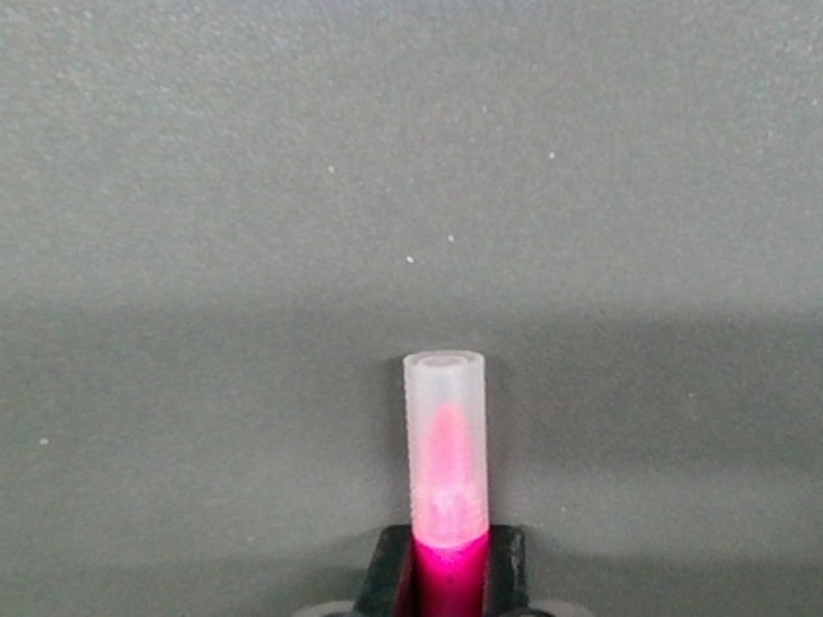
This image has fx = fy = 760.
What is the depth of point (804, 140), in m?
0.146
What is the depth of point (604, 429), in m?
0.155
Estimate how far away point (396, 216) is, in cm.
14.5
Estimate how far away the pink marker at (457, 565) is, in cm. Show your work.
Real span ≈ 1.3 cm
Endpoints: (418, 567), (485, 564)
Span in the image = √((485 - 418)² + (567 - 564)²) = 67 px
Depth = focal length · real span / span in the image = 760 · 1.3 / 67 = 14.7 cm
